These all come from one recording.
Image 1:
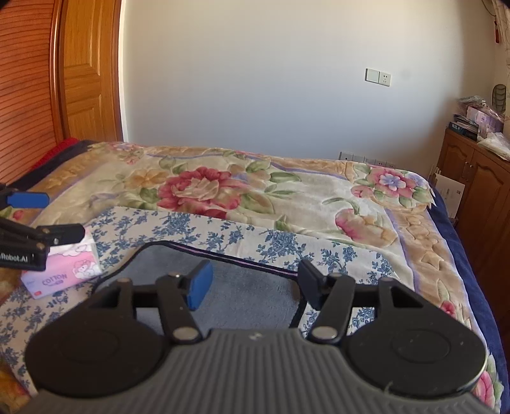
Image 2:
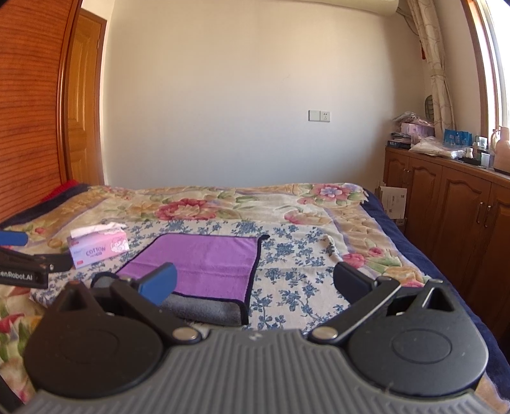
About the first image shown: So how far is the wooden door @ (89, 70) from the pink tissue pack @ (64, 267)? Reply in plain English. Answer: I get 170.2 cm.
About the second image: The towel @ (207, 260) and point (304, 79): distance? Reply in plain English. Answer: Approximately 168.0 cm.
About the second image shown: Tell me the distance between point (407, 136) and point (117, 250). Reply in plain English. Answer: About 186.3 cm.
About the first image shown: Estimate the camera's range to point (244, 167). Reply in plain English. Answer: Looks like 80.2 cm.
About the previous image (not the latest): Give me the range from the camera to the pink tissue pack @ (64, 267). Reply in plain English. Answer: Depth: 28.1 cm.
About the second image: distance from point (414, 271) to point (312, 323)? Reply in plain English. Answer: Approximately 34.4 cm.
